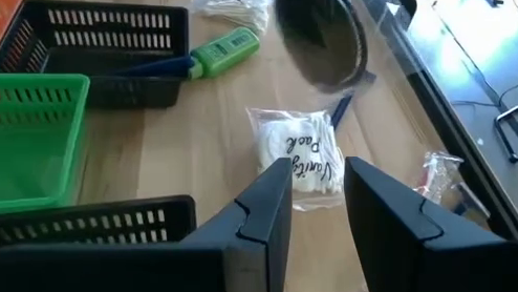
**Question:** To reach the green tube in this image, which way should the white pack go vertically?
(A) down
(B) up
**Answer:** B

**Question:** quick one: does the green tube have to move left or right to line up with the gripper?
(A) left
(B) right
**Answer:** B

